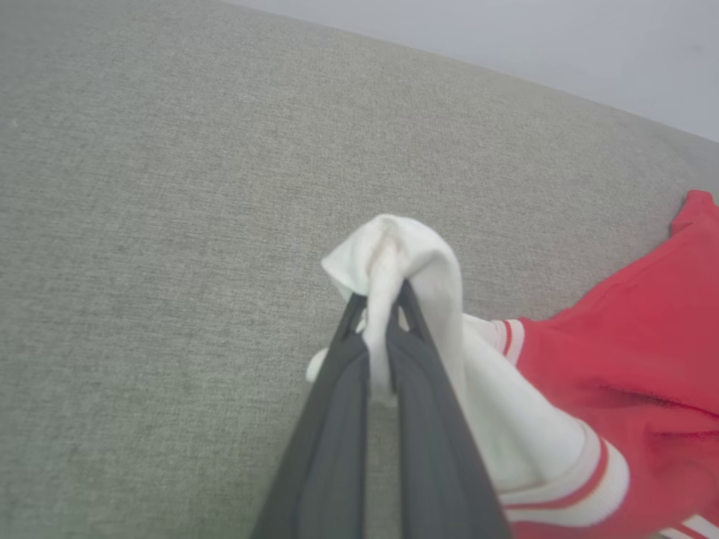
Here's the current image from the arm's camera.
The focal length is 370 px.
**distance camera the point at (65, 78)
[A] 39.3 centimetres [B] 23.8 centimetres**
B

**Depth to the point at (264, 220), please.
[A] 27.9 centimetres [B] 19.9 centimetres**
B

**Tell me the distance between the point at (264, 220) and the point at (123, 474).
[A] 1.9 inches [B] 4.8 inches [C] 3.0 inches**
B

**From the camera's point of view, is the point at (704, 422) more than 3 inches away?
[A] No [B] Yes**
B

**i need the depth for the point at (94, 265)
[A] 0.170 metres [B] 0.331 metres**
A

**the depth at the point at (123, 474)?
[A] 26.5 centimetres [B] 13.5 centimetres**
B

